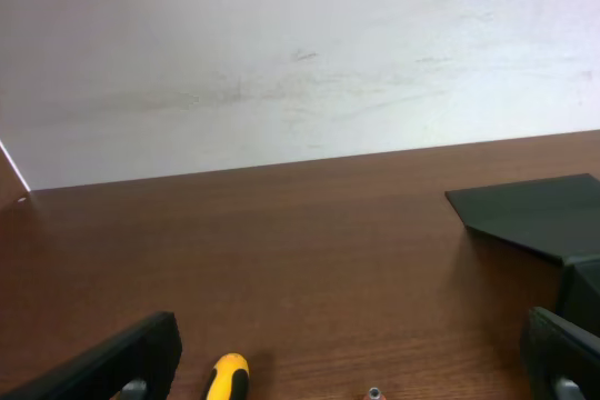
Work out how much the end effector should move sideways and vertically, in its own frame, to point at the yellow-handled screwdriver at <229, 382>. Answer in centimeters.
Left 8.1cm, down 14.0cm.
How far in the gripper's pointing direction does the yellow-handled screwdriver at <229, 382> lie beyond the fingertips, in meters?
Roughly 0.089m.
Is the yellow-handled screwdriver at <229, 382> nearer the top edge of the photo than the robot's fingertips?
No.
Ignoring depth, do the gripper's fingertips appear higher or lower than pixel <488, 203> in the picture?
Lower.
